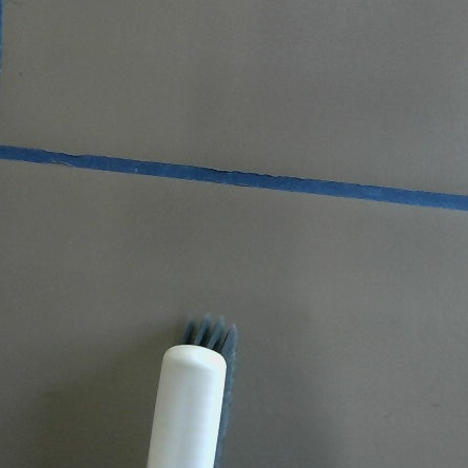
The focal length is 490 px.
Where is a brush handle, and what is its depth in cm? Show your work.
Position in the image: (186, 428)
Edges: (156, 405), (219, 414)
Apparent span = √((219 - 156)² + (414 - 405)²) = 64 px
Physical span ≈ 3.9 cm
Depth = focal length · physical span / apparent span = 490 · 3.9 / 64 = 29.9 cm
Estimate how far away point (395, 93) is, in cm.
32.9
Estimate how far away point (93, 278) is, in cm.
35.2
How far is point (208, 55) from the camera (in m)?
0.340
